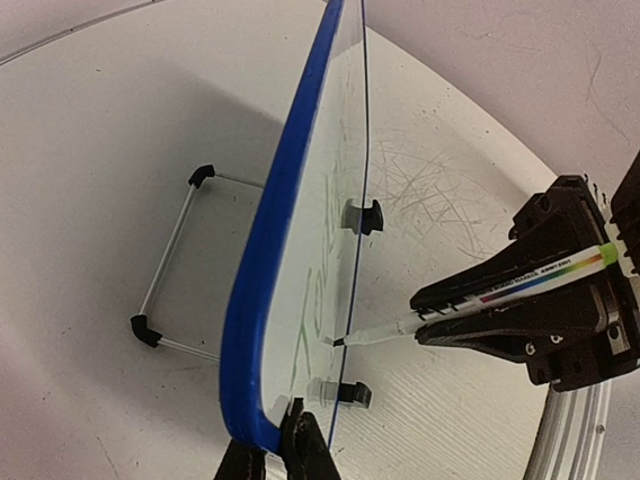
Distance from the jaw tips to the marker at pixel <590, 260> along the approach axis (centimeters)?
Answer: roughly 4.3 centimetres
The marker at pixel <590, 260> sideways from the fingers: how far (centimeters)?
Answer: right 12.7 centimetres
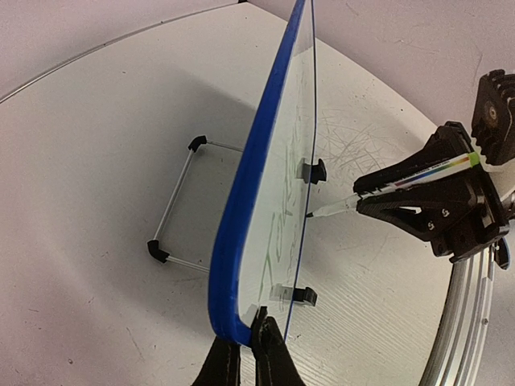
Distance from the jaw tips to the marker at pixel <462, 162> along the approach axis (centimeters)?
Answer: roughly 7.4 centimetres
The marker at pixel <462, 162> sideways from the fingers: how far (centimeters)?
Answer: right 13.9 centimetres
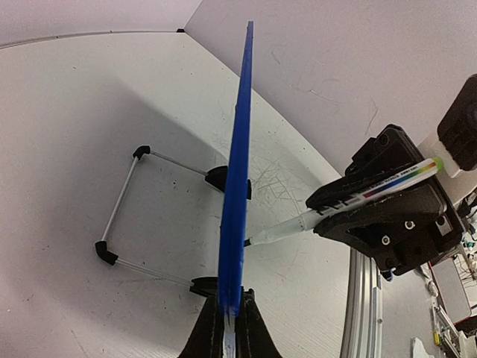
Distance from the jaw tips to the marker at pixel <425, 169> along the approach axis (centimeters)?
Answer: roughly 4.8 centimetres
The marker at pixel <425, 169> sideways from the fingers: how far (centimeters)?
Answer: right 11.4 centimetres
